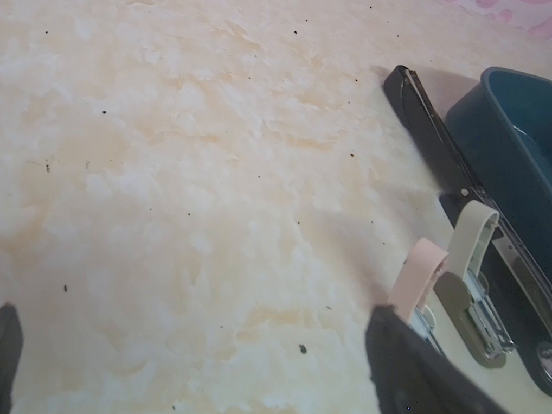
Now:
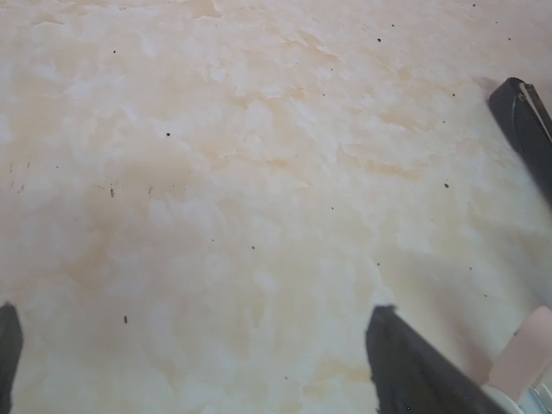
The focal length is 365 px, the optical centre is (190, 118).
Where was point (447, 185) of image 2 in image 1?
[352, 154]
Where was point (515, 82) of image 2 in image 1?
[402, 69]
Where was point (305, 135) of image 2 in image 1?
[234, 113]
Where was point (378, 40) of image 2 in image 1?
[295, 32]
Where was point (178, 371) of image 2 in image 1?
[120, 331]
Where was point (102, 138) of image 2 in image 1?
[35, 115]
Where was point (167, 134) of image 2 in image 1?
[103, 112]
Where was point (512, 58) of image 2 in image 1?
[400, 51]
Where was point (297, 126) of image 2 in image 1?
[226, 105]
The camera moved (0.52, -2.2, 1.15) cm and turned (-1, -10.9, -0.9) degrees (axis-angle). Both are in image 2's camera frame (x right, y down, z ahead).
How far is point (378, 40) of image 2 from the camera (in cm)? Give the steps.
Match in image 1: (295, 32)
Lens distortion: small, but non-square pixels can throw off triangulation
Depth: about 38.6 cm
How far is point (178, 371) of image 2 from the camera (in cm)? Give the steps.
Match in image 1: (120, 331)
Lens distortion: small, but non-square pixels can throw off triangulation
Depth: about 20.6 cm
